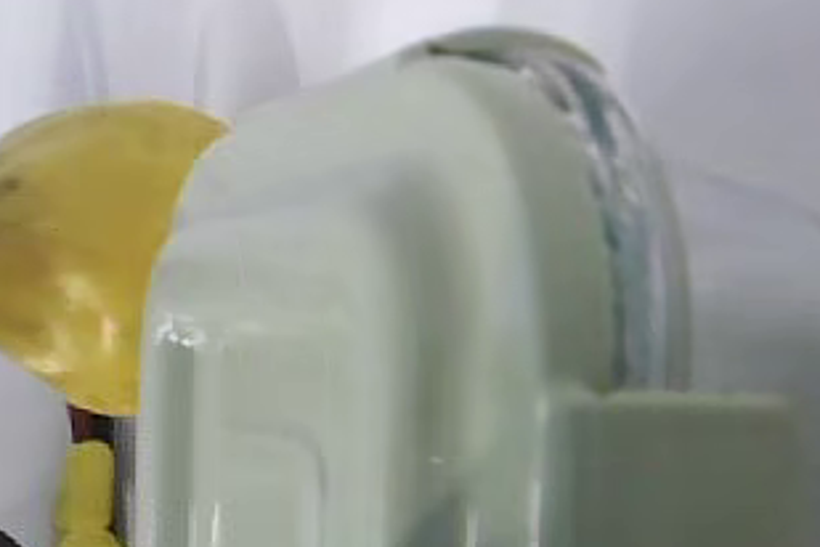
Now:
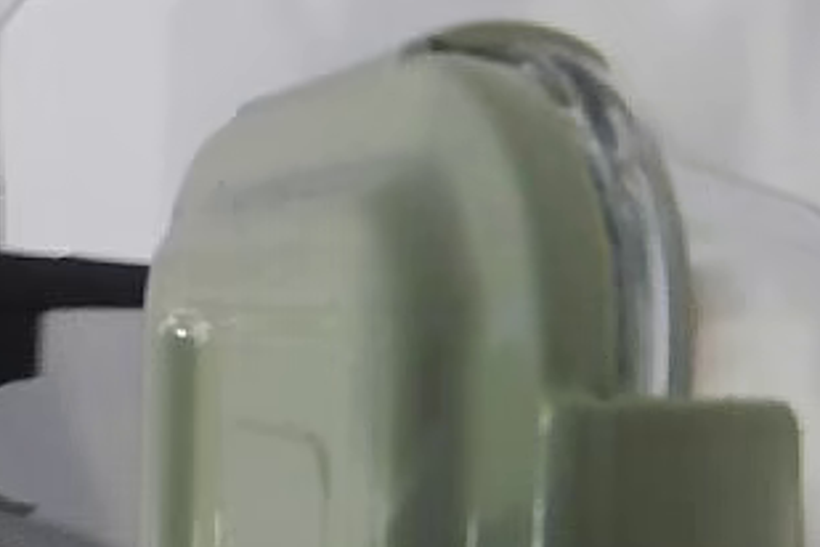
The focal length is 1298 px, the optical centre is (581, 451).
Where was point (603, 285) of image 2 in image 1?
moved
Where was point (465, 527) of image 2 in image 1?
moved
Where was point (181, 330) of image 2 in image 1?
moved
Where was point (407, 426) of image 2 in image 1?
moved
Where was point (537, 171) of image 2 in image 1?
moved
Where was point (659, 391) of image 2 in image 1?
moved
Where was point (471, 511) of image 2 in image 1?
moved
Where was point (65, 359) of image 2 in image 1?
out of view
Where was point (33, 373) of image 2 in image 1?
out of view
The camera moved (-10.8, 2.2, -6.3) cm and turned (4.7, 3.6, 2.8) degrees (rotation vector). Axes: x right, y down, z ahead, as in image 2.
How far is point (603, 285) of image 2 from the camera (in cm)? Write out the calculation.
In image 1: it moved, so can't triangulate
Depth by eye: about 10.4 cm
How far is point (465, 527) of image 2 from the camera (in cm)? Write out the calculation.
In image 1: it moved, so can't triangulate
Depth by eye: about 10.6 cm
